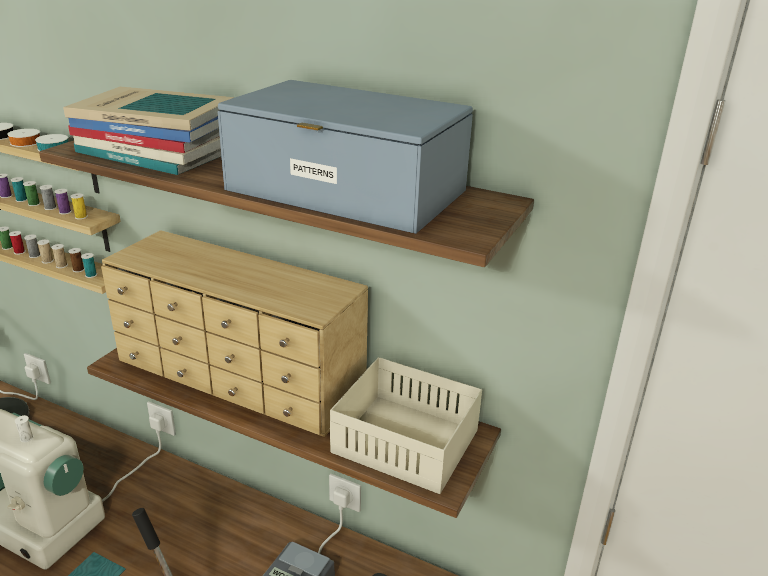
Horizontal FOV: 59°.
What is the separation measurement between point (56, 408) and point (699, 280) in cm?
179.5

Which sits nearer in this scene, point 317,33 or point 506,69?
point 506,69

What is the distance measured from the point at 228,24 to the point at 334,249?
45.3 centimetres

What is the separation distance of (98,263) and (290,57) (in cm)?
80.3

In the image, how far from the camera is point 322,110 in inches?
39.85

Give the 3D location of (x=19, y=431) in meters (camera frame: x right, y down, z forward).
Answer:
(-0.785, 0.309, 1.469)

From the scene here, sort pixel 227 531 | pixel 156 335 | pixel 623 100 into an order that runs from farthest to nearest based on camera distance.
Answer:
1. pixel 227 531
2. pixel 156 335
3. pixel 623 100

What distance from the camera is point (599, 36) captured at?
3.159ft

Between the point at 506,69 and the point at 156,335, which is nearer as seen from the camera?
the point at 506,69

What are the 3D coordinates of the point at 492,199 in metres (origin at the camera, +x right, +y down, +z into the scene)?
(0.175, -0.142, 1.099)

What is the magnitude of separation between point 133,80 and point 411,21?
0.635m

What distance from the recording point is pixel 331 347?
1.231 metres

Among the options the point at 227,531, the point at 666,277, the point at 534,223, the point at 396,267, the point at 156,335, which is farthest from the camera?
the point at 227,531

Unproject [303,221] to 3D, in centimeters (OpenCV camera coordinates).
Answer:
(-12.2, -10.1, 103.6)

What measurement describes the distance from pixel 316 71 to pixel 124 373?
0.760m

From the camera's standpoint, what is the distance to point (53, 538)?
60.21 inches

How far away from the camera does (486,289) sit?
1222mm

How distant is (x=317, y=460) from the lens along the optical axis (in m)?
1.260

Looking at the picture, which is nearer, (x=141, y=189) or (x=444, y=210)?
(x=444, y=210)

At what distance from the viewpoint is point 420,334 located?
133.3cm

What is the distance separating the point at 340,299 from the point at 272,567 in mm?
652

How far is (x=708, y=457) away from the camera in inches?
45.96

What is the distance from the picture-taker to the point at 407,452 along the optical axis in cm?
126.8
